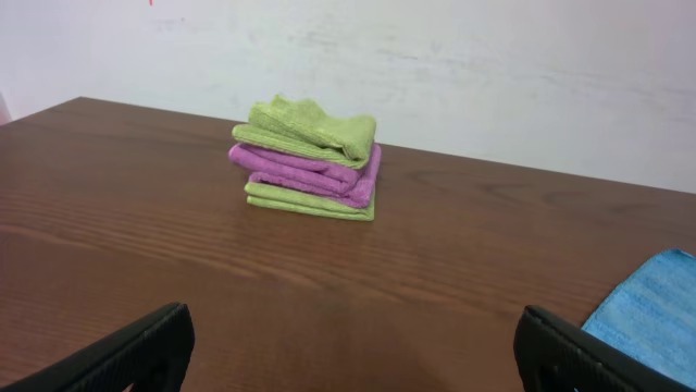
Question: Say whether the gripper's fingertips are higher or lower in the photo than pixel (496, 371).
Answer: higher

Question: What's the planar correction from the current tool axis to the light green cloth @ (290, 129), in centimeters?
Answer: left by 6.6 cm; down by 3.2 cm

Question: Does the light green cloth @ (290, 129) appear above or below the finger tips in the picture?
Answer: above

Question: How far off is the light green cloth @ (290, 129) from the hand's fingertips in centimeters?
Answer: 32.0 cm

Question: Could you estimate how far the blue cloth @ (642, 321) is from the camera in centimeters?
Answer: 33.5 cm

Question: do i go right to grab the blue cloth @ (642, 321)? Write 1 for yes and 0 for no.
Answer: 1

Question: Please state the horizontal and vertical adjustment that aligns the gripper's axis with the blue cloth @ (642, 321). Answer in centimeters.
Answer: right by 28.0 cm; down by 18.3 cm

